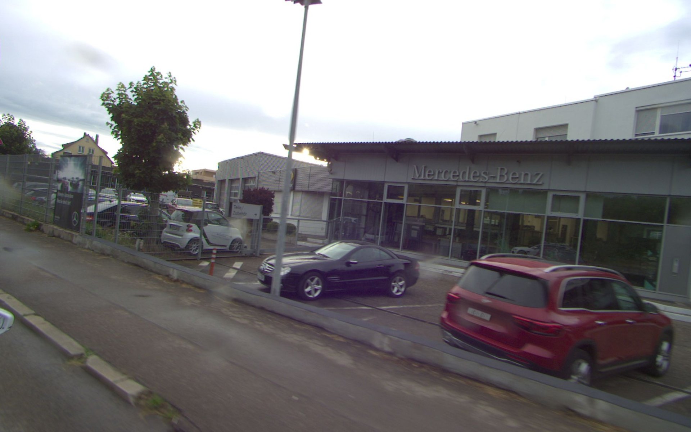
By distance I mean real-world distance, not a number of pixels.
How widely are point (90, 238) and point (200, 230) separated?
414cm

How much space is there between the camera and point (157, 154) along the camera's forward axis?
34.9ft

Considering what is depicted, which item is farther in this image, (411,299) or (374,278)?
(411,299)

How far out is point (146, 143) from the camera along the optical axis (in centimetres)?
1070

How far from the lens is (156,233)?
38.3 ft

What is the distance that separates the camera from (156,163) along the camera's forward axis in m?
11.0

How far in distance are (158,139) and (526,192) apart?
13823mm

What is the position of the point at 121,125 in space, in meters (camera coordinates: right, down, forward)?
(-7.09, -3.03, 11.15)

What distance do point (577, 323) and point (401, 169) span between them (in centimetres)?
1346

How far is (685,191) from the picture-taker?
11.9 metres

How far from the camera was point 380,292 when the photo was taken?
32.5 feet

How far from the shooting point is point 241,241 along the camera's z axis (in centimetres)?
1388

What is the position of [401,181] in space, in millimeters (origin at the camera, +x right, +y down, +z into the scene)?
(2643, -2037, 17261)

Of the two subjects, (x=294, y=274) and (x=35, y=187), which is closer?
(x=294, y=274)

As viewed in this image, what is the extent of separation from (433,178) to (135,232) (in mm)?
11969

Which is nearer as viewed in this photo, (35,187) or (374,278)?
(374,278)

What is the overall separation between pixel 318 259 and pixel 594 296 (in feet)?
18.0

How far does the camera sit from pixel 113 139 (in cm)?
1154

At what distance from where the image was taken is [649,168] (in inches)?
489

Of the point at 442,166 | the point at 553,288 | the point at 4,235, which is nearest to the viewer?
the point at 553,288

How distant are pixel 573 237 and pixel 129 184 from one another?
16.0 m

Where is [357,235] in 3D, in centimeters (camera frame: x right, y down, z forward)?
(63, 55, 2177)

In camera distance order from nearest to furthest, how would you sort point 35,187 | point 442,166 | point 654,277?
point 35,187 < point 654,277 < point 442,166
